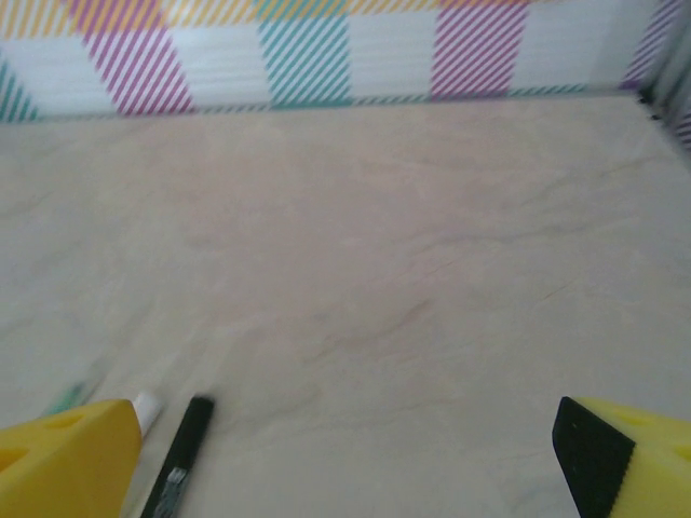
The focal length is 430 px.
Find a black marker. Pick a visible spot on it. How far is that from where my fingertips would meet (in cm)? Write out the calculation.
Where the fingertips would meet: pixel (347, 420), depth: about 9.3 cm
Black marker: pixel (168, 486), depth: about 21.6 cm
Ahead = object depth - fingertip depth = 21.6 - 9.3 = 12.3 cm
Right of the fingertips: about -9.0 cm
Down from the fingertips: about 8.1 cm
Distance = sqrt(ahead^2 + right^2 + down^2) = sqrt(12.3^2 + (-9.0)^2 + 8.1^2) = 17.3 cm
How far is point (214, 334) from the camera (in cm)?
28.6
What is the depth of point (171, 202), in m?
0.37
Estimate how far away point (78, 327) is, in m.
0.29
